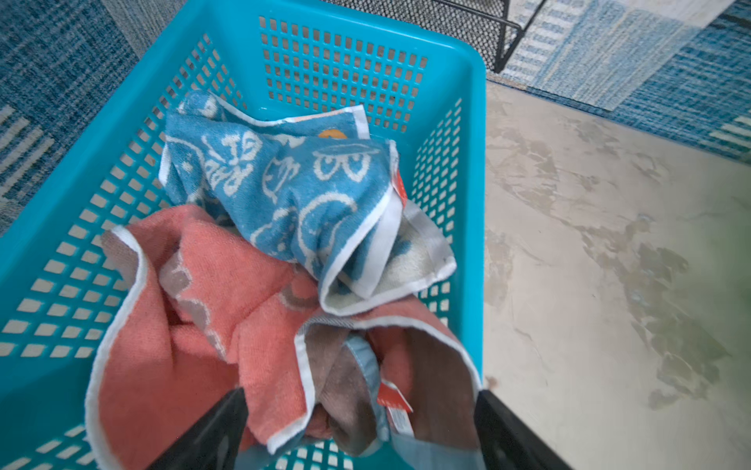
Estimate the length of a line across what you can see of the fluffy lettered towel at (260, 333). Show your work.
Physical size ≈ 19.8 cm
Opposite edges: (102, 339), (445, 327)
Size in pixels = √((445 − 102)² + (339 − 327)²) = 343 px
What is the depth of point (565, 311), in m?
0.264
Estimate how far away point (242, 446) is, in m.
0.148
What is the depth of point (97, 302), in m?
0.175
